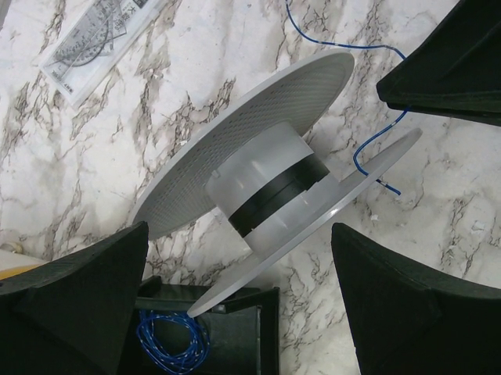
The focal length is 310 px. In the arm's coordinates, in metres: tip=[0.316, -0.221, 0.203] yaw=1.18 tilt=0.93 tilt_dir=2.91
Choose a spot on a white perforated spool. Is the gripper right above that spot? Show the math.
White perforated spool: pixel (300, 93)
Spot straight below the gripper: (255, 224)
Gap right in the image ≈ 0.028 m
Gap up in the image ≈ 0.076 m
Image right, in the arm's axes = (cos(yaw), sin(yaw)) = (cos(1.18), sin(1.18)) = (0.381, 0.925)
Image up, in the arm's axes = (-sin(yaw), cos(yaw)) = (-0.925, 0.381)
Move = gap right × image right + gap up × image up = 0.028 × (0.381, 0.925) + 0.076 × (-0.925, 0.381) = (-0.060, 0.055) m
Goal = tip + move = (0.316, -0.221) + (-0.060, 0.055) = (0.256, -0.166) m
Distance to move = √((-0.060)² + 0.055²) = 0.081 m
Lined up (within 0.02 m)? 0.081 ≥ 0.02, so no
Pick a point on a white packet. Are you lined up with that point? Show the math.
White packet: pixel (103, 33)
Spot straight below the gripper: (255, 224)
Gap right in the image ≈ -0.216 m
Gap up in the image ≈ 0.222 m
Image right, in the arm's axes = (cos(yaw), sin(yaw)) = (cos(1.18), sin(1.18)) = (0.381, 0.925)
Image up, in the arm's axes = (-sin(yaw), cos(yaw)) = (-0.925, 0.381)
Move = gap right × image right + gap up × image up = -0.216 × (0.381, 0.925) + 0.222 × (-0.925, 0.381) = (-0.288, -0.115) m
Goal = tip + move = (0.316, -0.221) + (-0.288, -0.115) = (0.028, -0.336) m
Distance to move = √((-0.288)² + (-0.115)²) = 0.310 m
Lined up (within 0.02 m)? 0.310 ≥ 0.02, so no
